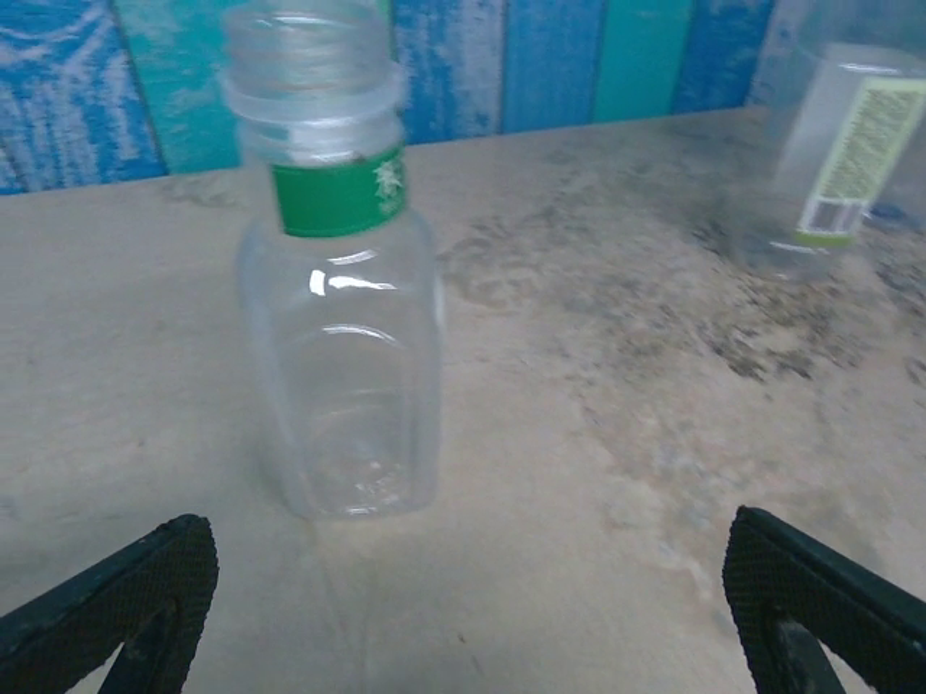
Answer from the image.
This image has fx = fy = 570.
Query: From the pale green label near (345, 198), is the gripper toward the right or left edge of the image?
Result: right
Query: fingertips short of the pale green label near (345, 198) after moving the gripper 10 cm forward?
Result: no
Query: what move in the camera's directions, left/right, up/down and forward/back, gets the labelled bottle near (339, 295) to where the pale green label near (345, 198) is? Measure in cm. Count right and up and forward as positive.
Result: (0.4, 2.2, -1.2)
